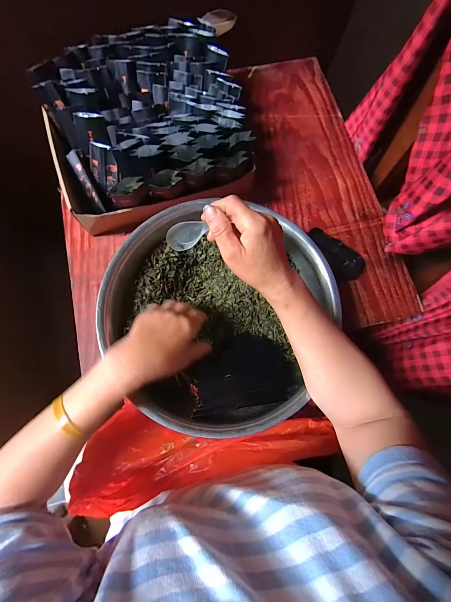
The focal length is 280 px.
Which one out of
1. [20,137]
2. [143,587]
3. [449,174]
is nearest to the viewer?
[143,587]

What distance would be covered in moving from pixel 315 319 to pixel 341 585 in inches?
8.76

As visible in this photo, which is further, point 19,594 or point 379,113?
point 379,113

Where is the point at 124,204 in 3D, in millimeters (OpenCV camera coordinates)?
(-159, -152, 436)

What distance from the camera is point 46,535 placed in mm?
254

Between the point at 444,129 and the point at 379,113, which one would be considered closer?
the point at 444,129

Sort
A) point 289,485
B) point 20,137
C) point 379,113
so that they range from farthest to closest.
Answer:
1. point 20,137
2. point 379,113
3. point 289,485

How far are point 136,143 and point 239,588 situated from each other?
21.13 inches

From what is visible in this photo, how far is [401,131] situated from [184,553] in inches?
27.72

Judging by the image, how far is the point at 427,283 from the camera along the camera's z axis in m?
0.611

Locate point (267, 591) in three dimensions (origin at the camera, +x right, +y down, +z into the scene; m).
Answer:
(0.032, 0.224, 0.212)

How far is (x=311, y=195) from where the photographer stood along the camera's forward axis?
1.819 ft

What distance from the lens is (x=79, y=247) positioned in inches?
20.10

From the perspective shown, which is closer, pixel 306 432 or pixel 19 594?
pixel 19 594

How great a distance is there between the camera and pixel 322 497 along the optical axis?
10.34 inches

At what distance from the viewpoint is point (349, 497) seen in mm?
266

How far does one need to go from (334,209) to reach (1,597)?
0.654 m

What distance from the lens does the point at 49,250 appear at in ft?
2.069

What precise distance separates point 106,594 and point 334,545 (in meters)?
0.181

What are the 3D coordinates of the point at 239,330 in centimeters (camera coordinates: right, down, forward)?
(2.2, 4.7, 44.4)

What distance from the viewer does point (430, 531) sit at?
0.684ft

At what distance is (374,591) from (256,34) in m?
0.895

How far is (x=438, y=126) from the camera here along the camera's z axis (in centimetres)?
37.8
